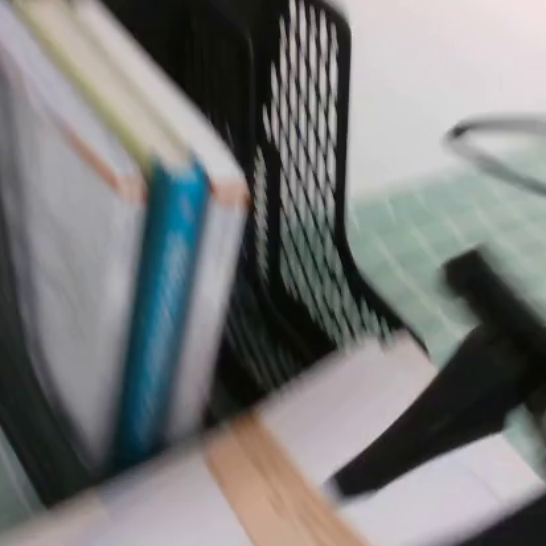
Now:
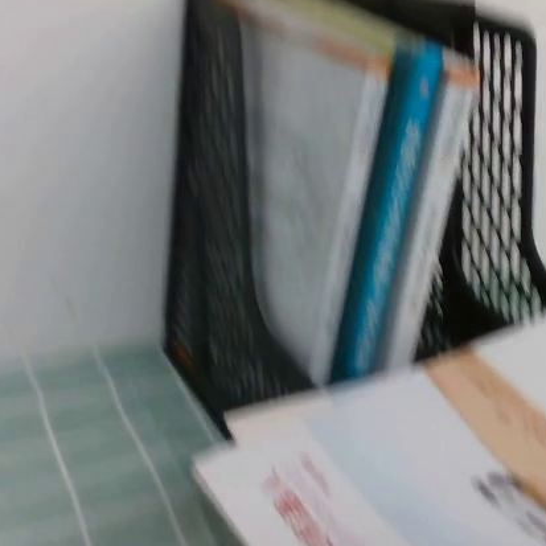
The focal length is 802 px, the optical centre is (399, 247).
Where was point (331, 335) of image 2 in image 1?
[108, 410]
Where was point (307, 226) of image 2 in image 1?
[73, 313]
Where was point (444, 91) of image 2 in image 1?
[211, 208]
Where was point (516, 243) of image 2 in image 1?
[329, 236]
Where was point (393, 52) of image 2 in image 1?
[150, 165]
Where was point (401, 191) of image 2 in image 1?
[171, 294]
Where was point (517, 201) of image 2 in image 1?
[331, 191]
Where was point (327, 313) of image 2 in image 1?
[101, 396]
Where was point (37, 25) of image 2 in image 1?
out of view
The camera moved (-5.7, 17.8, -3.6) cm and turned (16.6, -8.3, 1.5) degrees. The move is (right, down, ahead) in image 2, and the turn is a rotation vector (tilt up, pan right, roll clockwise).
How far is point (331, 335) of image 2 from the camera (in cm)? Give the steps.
In image 1: (108, 410)
Lens distortion: small
With the camera's turn undone = (108, 410) rotated by (-16.6, 8.3, -1.5) degrees = (218, 669)
Disparity in y = 669 − 335 = 334 px
Pixels from centre = 669 − 247 = 422 px
Depth = (focal length × move down − pixels from centre × move ahead) / disparity = (802 × 17.8 − 422 × (-3.6)) / 334 = (14275.6 − (-1519.2)) / 334 = 15794.8 / 334 = 47.3 cm
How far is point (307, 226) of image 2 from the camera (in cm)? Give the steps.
In image 1: (73, 313)
Lens distortion: small
With the camera's turn undone = (73, 313) rotated by (-16.6, 8.3, -1.5) degrees = (190, 558)
Disparity in y = 558 − 226 = 332 px
Pixels from centre = 558 − 247 = 311 px
Depth = (focal length × move down − pixels from centre × move ahead) / disparity = (802 × 17.8 − 311 × (-3.6)) / 332 = (14275.6 − (-1119.6)) / 332 = 15395.2 / 332 = 46.4 cm
